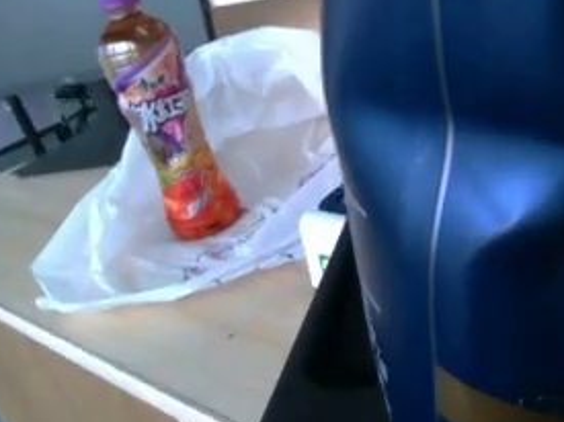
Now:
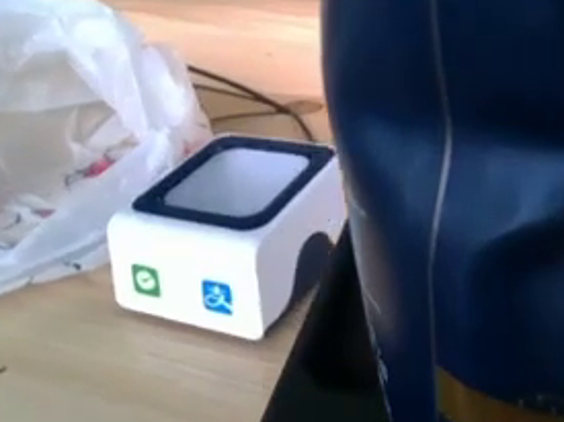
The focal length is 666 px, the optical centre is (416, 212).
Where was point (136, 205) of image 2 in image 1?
[321, 206]
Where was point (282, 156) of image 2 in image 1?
hidden
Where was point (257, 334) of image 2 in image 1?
hidden
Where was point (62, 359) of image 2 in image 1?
[271, 330]
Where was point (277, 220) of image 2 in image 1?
hidden
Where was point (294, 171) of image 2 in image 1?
hidden
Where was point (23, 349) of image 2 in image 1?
[247, 321]
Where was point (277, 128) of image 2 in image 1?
hidden
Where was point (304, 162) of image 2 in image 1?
hidden
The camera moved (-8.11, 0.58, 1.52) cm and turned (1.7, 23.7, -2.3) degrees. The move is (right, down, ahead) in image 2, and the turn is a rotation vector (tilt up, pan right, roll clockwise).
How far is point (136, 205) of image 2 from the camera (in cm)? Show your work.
Same point in image 1: (321, 206)
Lens distortion: small
Corrected for the turn = (321, 206) rotated by (-1.7, -23.7, 2.3) degrees = (3, 216)
Shift in x = 3 - 136 = -133 px
Pixels from centre = 3 - 416 = -413 px
Depth = (focal length * move right - pixels from centre * move ahead) / shift = (666 * (-8.11) - (-413) * 1.52) / (-133) = (-5401.26 - (-627.76)) / (-133) = -4773.5 / (-133) = 35.9 cm
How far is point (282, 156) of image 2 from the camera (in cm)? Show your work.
Same point in image 1: hidden, so can't triangulate
Estimated depth: about 40.1 cm
